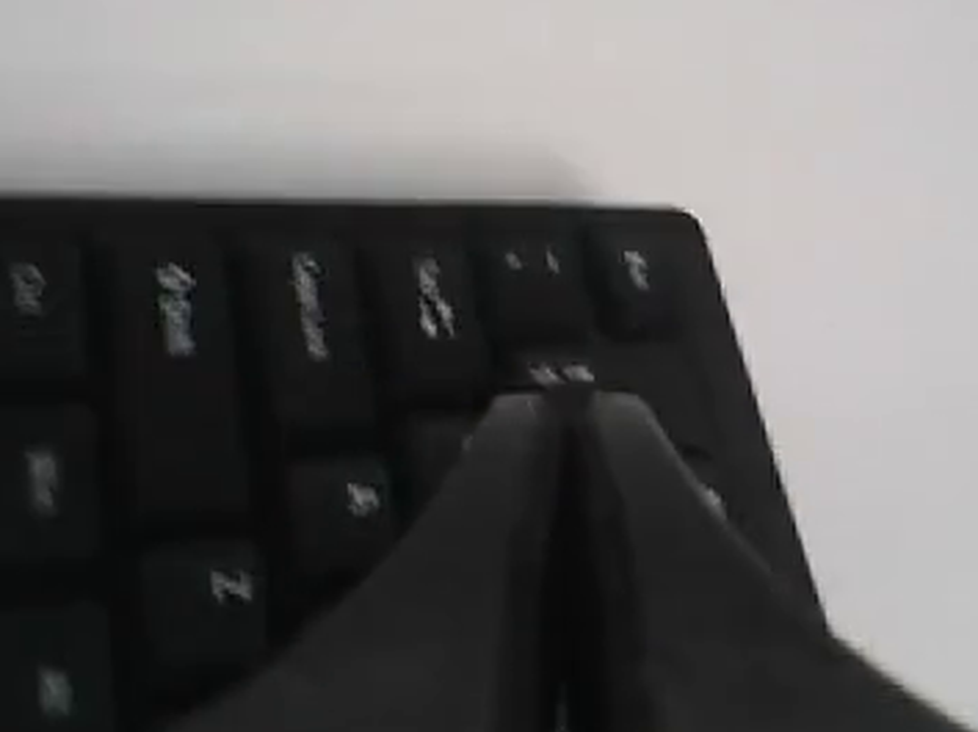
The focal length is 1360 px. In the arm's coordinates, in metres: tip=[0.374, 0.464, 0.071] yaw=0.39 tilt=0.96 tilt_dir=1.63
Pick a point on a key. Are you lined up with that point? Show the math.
Key: at (17, 468)
Going straight down, the gripper lands at: (273, 715)
Offset right in the image ≈ -0.040 m
Offset up in the image ≈ 0.023 m
Image right, in the arm's axes = (cos(yaw), sin(yaw)) = (cos(0.39), sin(0.39)) = (0.925, 0.380)
Image up, in the arm's axes = (-sin(yaw), cos(yaw)) = (-0.380, 0.925)
Move = offset right × image right + offset up × image up = -0.040 × (0.925, 0.380) + 0.023 × (-0.380, 0.925) = (-0.046, 0.006) m
New position = tip + move = (0.374, 0.464) + (-0.046, 0.006) = (0.328, 0.470) m
Length of the move = √((-0.046)² + 0.006²) = 0.046 m
Lined up (within 0.02 m)? 0.046 ≥ 0.02, so no
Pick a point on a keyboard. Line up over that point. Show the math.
Keyboard: at (98, 446)
Going straight down, the gripper lands at: (273, 715)
Offset right in the image ≈ -0.032 m
Offset up in the image ≈ 0.027 m
Image right, in the arm's axes = (cos(yaw), sin(yaw)) = (cos(0.39), sin(0.39)) = (0.925, 0.380)
Image up, in the arm's axes = (-sin(yaw), cos(yaw)) = (-0.380, 0.925)
Move = offset right × image right + offset up × image up = -0.032 × (0.925, 0.380) + 0.027 × (-0.380, 0.925) = (-0.040, 0.013) m
New position = tip + move = (0.374, 0.464) + (-0.040, 0.013) = (0.334, 0.477) m
Length of the move = √((-0.040)² + 0.013²) = 0.042 m
Lined up to begin with (within 0.02 m)? 0.042 ≥ 0.02, so no
